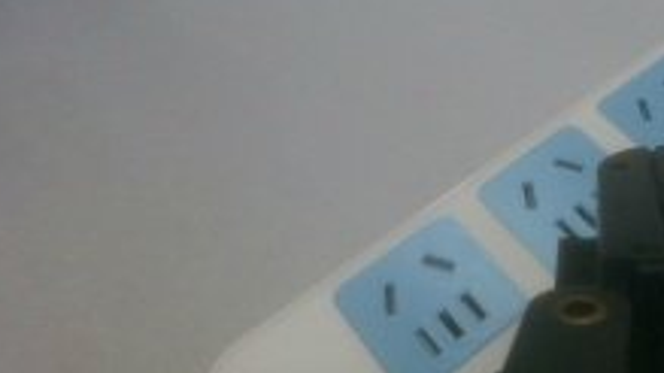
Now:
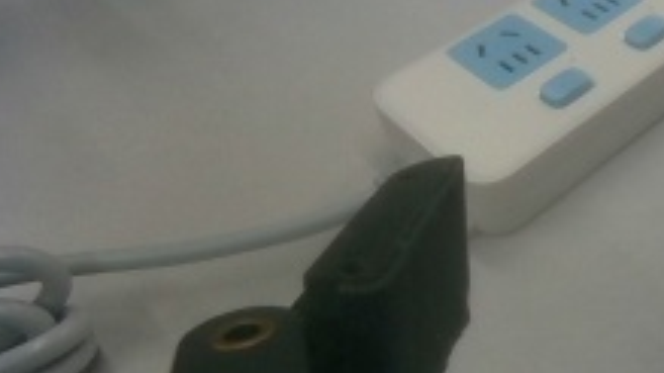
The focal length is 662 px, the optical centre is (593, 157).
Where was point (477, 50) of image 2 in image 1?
[383, 295]
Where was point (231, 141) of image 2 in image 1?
[0, 370]
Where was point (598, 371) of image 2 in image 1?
out of view
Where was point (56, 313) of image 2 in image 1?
out of view
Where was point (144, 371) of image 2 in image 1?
out of view
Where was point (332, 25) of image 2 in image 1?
[189, 138]
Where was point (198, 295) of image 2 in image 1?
out of view
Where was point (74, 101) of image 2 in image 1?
out of view
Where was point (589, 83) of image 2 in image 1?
out of view
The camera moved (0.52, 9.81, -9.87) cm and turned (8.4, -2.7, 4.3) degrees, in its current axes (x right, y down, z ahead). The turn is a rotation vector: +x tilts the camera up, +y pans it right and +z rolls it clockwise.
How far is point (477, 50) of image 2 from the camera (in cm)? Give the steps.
Same point in image 1: (383, 295)
Lens distortion: small
Corrected for the turn = (383, 295) rotated by (-8.4, 2.7, -4.3) degrees = (423, 412)
Shift in y = 412 - 50 = 362 px
Pixels from centre = 412 - 157 = 255 px
Depth = (focal length · move down - pixels from centre · move ahead) / shift = (662 · 9.81 - 255 · (-9.87)) / 362 = (6494.22 - (-2516.85)) / 362 = 9011.07 / 362 = 24.9 cm
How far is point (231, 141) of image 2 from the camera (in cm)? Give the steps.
Same point in image 1: (0, 370)
Lens distortion: small
Corrected for the turn = (0, 370) rotated by (-8.4, 2.7, -4.3) degrees = (40, 517)
Shift in y = 517 - 141 = 376 px
Pixels from centre = 517 - 157 = 360 px
Depth = (focal length · move down - pixels from centre · move ahead) / shift = (662 · 9.81 - 360 · (-9.87)) / 376 = (6494.22 - (-3553.2)) / 376 = 10047.42 / 376 = 26.7 cm
